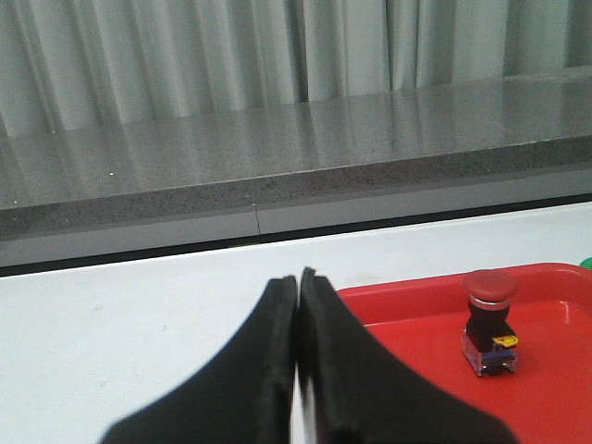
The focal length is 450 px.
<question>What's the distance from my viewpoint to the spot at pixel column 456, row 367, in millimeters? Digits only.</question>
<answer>371</answer>
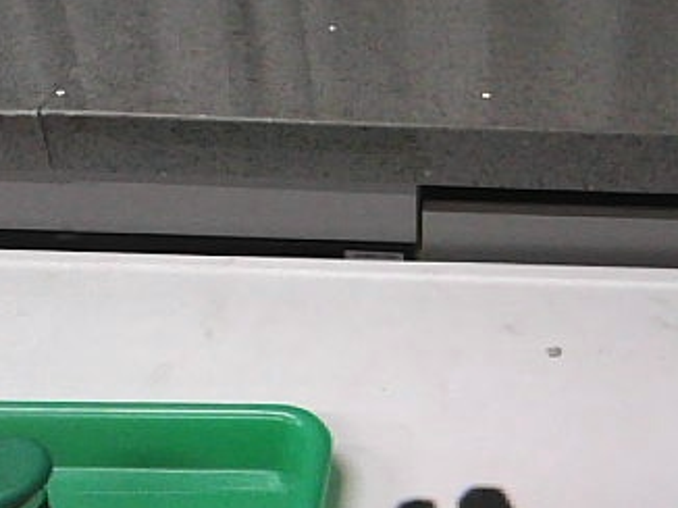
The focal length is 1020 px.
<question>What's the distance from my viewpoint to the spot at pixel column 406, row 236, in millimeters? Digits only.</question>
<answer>657</answer>
